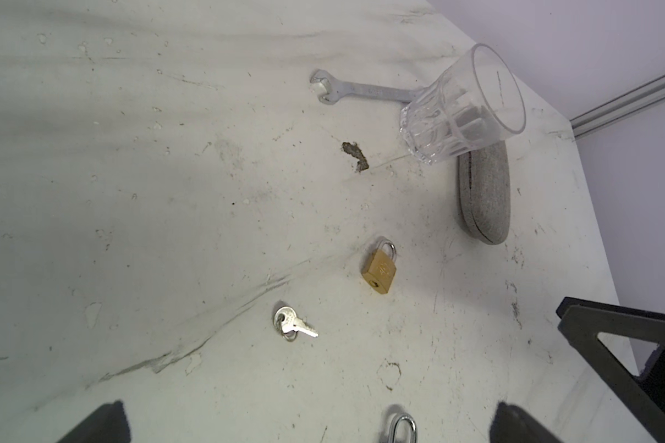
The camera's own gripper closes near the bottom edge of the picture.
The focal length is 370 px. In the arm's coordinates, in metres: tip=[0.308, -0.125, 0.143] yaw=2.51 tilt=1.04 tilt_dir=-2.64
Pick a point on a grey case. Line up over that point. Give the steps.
Grey case: pixel (483, 165)
Spot straight below the gripper: (166, 417)
Offset right in the image: about 0.283 m
Offset up in the image: about 0.217 m
Image right, in the arm's axes = (cos(yaw), sin(yaw)) = (cos(2.51), sin(2.51)) = (-0.807, 0.590)
Image up, in the arm's axes = (-sin(yaw), cos(yaw)) = (-0.590, -0.807)
Move = offset right * image right + offset up * image up = 0.283 * (-0.807, 0.590) + 0.217 * (-0.590, -0.807) = (-0.356, -0.008) m
New position = tip + move = (0.308, -0.125) + (-0.356, -0.008) = (-0.048, -0.133) m
Distance to move = sqrt((-0.356)^2 + (-0.008)^2) = 0.356 m
Already lined up (within 0.02 m)? 0.356 >= 0.02, so no
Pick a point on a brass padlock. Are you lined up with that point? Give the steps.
Brass padlock: pixel (380, 272)
Spot straight below the gripper: (166, 417)
Offset right in the image: about 0.145 m
Offset up in the image: about 0.090 m
Image right, in the arm's axes = (cos(yaw), sin(yaw)) = (cos(2.51), sin(2.51)) = (-0.807, 0.590)
Image up, in the arm's axes = (-sin(yaw), cos(yaw)) = (-0.590, -0.807)
Move = offset right * image right + offset up * image up = 0.145 * (-0.807, 0.590) + 0.090 * (-0.590, -0.807) = (-0.170, 0.013) m
New position = tip + move = (0.308, -0.125) + (-0.170, 0.013) = (0.138, -0.112) m
Distance to move = sqrt((-0.170)^2 + 0.013^2) = 0.170 m
Lined up (within 0.02 m)? 0.170 >= 0.02, so no
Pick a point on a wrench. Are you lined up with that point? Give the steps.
Wrench: pixel (332, 89)
Spot straight below the gripper: (166, 417)
Offset right in the image: about 0.100 m
Offset up in the image: about 0.237 m
Image right, in the arm's axes = (cos(yaw), sin(yaw)) = (cos(2.51), sin(2.51)) = (-0.807, 0.590)
Image up, in the arm's axes = (-sin(yaw), cos(yaw)) = (-0.590, -0.807)
Move = offset right * image right + offset up * image up = 0.100 * (-0.807, 0.590) + 0.237 * (-0.590, -0.807) = (-0.221, -0.132) m
New position = tip + move = (0.308, -0.125) + (-0.221, -0.132) = (0.087, -0.257) m
Distance to move = sqrt((-0.221)^2 + (-0.132)^2) = 0.257 m
Lined up (within 0.02 m)? 0.257 >= 0.02, so no
